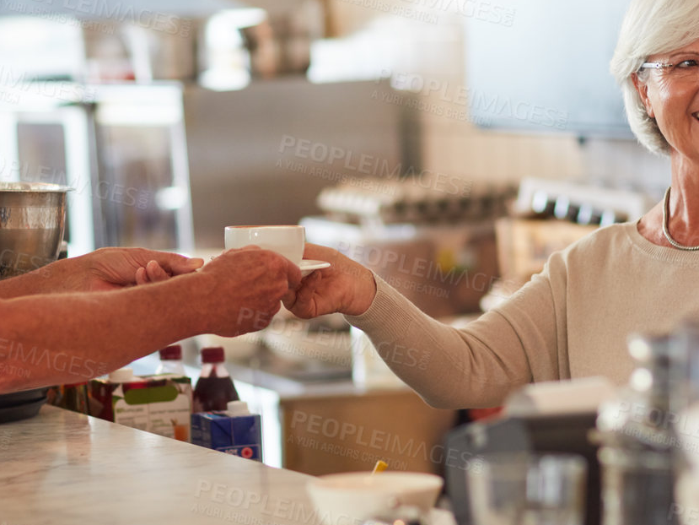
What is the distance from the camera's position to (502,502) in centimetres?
130

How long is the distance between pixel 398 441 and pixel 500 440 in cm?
309

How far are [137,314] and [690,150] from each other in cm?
103

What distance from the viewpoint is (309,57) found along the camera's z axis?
6.01 metres

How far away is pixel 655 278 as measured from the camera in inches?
104

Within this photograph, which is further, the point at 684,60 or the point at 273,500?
the point at 684,60

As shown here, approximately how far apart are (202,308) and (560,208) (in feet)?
8.13

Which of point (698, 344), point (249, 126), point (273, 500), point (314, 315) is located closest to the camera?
point (698, 344)

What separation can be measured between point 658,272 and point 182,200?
309 cm

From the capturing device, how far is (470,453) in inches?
60.1

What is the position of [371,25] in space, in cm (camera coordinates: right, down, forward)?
(8, -90, 590)

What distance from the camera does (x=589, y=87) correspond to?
444cm

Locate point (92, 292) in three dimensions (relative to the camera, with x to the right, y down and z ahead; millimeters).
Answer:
(-369, 43, 2243)

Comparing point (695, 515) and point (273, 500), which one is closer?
point (695, 515)

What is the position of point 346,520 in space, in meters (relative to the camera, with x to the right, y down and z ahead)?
(0.00, 0.29, 1.74)

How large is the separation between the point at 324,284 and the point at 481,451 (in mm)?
1064

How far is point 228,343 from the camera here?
5284mm

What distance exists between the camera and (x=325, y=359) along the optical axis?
15.8 ft

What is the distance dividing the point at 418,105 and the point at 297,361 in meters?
1.32

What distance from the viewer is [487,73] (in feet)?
16.1

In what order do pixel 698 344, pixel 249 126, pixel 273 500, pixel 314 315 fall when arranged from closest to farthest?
pixel 698 344 < pixel 273 500 < pixel 314 315 < pixel 249 126

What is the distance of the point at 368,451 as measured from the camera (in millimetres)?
4547

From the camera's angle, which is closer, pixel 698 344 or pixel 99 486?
pixel 698 344
